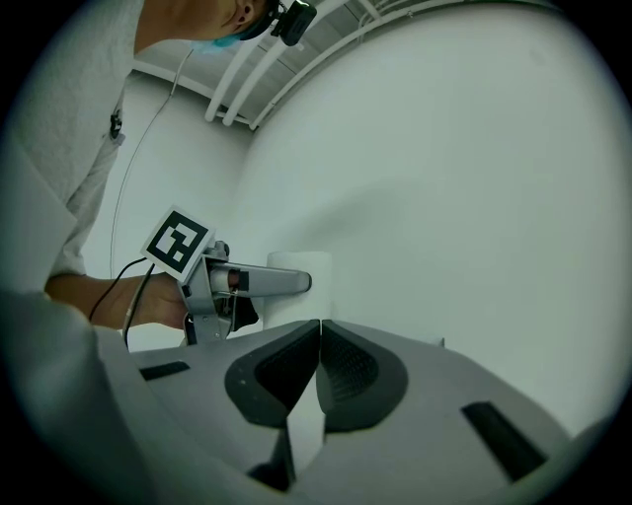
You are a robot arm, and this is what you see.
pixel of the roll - (314, 300)
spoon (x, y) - can't see any spoon
